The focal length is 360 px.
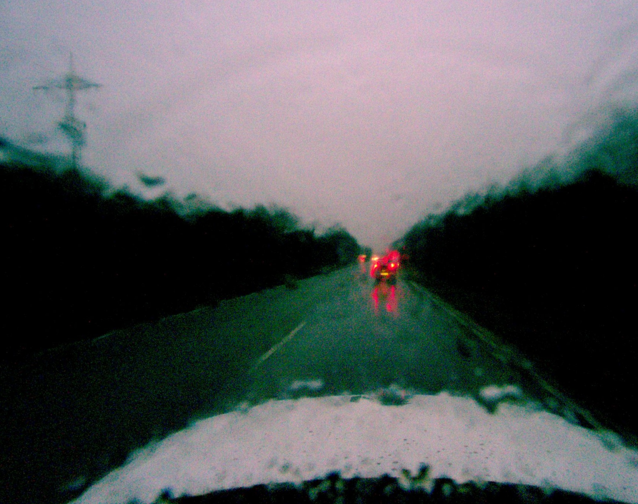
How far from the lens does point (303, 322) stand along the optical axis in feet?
29.1

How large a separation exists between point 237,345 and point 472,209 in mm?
20552

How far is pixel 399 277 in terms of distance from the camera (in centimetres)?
2381

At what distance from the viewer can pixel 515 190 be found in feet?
72.4

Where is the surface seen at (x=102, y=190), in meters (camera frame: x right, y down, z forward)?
(-10.13, -2.91, 19.34)

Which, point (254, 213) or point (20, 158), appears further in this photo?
point (254, 213)

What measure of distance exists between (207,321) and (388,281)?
52.6ft

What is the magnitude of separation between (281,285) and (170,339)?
568 inches

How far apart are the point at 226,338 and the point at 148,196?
57.4 feet

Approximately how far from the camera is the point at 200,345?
7.02 m

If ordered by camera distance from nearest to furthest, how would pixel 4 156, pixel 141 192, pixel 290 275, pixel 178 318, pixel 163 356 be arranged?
pixel 163 356
pixel 178 318
pixel 4 156
pixel 141 192
pixel 290 275

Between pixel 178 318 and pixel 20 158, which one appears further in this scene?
pixel 20 158

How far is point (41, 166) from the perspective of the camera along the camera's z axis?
1395 cm

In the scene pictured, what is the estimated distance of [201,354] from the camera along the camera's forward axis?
6302mm

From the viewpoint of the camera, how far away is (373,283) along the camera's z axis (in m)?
24.1

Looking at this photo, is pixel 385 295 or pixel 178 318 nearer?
pixel 178 318

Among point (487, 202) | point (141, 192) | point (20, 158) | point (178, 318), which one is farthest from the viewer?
point (487, 202)

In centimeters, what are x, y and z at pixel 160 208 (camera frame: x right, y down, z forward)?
(-763, -211, 1949)

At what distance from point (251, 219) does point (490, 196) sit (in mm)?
19127

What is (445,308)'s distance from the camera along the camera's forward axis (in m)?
10.6

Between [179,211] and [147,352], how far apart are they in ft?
48.8

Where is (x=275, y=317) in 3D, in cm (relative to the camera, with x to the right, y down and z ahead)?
(-107, 174, 999)

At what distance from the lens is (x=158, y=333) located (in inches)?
319
